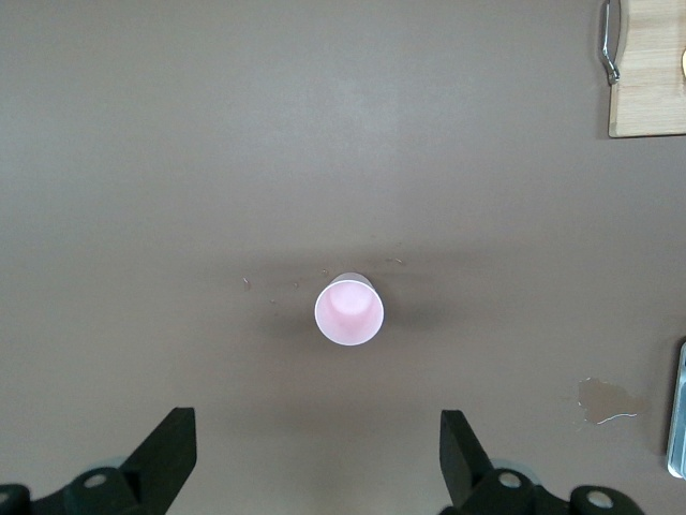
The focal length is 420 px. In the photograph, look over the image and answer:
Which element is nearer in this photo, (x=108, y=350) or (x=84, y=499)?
(x=84, y=499)

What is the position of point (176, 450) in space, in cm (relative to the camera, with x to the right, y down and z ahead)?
(-5.5, 6.1, 13.4)

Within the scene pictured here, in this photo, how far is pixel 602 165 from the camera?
0.51 m

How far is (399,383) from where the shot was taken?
575mm

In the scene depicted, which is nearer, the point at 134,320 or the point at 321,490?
the point at 134,320

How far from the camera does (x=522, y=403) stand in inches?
22.70

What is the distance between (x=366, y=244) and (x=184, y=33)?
1.085 ft

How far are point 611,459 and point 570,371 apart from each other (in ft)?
0.51

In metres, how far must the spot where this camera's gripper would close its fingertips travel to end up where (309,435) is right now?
0.47

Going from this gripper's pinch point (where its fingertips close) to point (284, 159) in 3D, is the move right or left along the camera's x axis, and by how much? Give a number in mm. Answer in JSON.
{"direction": "left", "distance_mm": 66}

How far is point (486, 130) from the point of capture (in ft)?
1.64

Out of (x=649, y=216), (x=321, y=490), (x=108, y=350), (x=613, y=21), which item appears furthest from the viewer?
(x=321, y=490)

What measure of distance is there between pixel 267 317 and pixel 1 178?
0.38m

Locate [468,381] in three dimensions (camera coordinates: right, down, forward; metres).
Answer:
(0.169, 0.164, 0.571)

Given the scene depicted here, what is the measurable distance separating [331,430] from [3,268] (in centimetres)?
49.8

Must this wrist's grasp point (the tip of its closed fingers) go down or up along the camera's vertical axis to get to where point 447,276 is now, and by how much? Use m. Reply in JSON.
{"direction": "up", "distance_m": 0.044}

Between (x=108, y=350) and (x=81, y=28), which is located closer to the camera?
(x=81, y=28)

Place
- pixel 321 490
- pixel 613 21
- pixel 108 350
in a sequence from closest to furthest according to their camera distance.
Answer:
pixel 613 21 < pixel 108 350 < pixel 321 490

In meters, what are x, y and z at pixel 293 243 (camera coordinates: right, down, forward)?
(-0.068, -0.025, 0.536)

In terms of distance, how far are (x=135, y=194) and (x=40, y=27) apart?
0.709ft

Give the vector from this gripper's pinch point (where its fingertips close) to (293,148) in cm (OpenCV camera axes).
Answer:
(-5.5, -20.2, 34.6)

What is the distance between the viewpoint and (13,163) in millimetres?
523

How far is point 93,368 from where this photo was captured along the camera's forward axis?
0.58 metres

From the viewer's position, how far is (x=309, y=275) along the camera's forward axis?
545 mm

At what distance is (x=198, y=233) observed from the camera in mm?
536

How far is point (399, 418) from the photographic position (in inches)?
23.08

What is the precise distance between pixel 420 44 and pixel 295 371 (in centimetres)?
44.4
